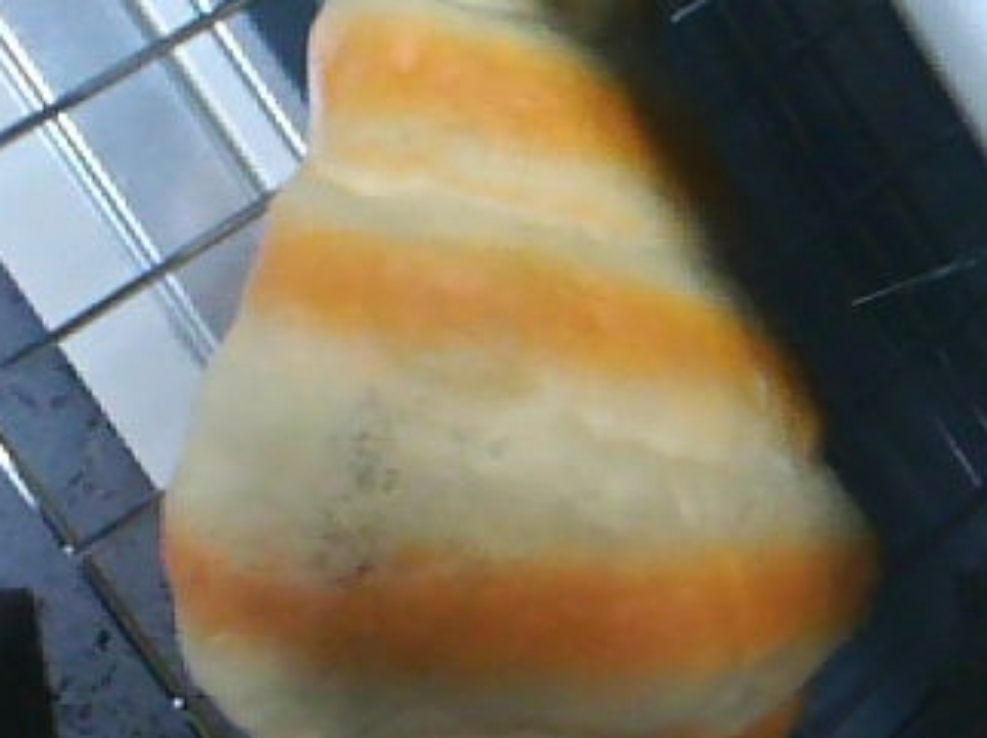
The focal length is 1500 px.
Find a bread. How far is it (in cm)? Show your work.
Location: (519, 555)
Opposite edges: (170, 565), (761, 334)
Size in pixels = sqrt((761 - 170)^2 + (565 - 334)^2) = 635 px
Physical size: about 6.7 cm
Distance from the camera = focal length * physical size / size in pixels = 1500 * 6.7 / 635 = 15.8 cm
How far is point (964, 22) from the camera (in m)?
0.074
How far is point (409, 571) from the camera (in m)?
0.146
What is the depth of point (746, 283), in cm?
16.6
